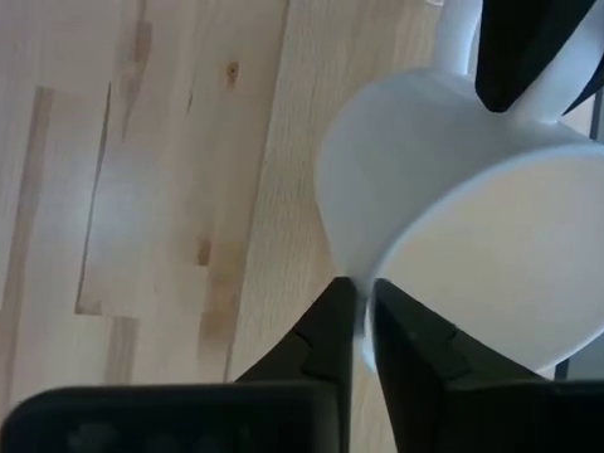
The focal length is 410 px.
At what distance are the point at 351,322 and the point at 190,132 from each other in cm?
27.8

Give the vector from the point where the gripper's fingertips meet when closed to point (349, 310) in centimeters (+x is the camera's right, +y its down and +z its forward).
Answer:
(-0.9, -0.2, -2.4)

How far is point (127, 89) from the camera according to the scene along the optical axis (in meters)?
0.309

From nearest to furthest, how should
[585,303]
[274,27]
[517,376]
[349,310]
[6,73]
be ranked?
[517,376] < [349,310] < [585,303] < [6,73] < [274,27]

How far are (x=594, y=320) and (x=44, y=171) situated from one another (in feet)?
1.087

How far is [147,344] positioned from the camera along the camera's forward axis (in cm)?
31.6

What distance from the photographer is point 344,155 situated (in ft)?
0.455

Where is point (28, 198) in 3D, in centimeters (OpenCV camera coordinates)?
(-18.8, -1.9, 29.4)

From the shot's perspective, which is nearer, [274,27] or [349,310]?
[349,310]

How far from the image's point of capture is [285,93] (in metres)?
0.341

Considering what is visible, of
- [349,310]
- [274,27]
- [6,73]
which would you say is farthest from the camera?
[274,27]

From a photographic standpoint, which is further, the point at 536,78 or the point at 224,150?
the point at 224,150

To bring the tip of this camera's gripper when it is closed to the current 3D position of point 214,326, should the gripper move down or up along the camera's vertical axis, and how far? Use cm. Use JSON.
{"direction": "down", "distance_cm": 6.0}

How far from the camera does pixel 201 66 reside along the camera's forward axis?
32.3 centimetres

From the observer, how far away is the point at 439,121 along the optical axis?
0.368 feet

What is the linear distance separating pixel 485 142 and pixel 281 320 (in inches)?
10.79

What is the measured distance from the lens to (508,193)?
138 mm

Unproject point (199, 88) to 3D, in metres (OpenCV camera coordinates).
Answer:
(-0.079, -0.107, 0.323)

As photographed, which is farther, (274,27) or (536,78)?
(274,27)

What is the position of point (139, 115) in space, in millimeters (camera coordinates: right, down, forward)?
(-120, -83, 312)

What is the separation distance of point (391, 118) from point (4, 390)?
320 millimetres

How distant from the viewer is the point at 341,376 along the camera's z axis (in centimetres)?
6.0

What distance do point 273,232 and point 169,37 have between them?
0.169 metres

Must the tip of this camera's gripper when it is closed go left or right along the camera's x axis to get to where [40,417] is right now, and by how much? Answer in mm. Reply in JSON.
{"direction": "left", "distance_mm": 41}

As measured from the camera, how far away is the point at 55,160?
0.978ft

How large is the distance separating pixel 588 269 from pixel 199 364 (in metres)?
0.281

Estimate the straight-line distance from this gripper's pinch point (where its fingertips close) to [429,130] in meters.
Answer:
0.049
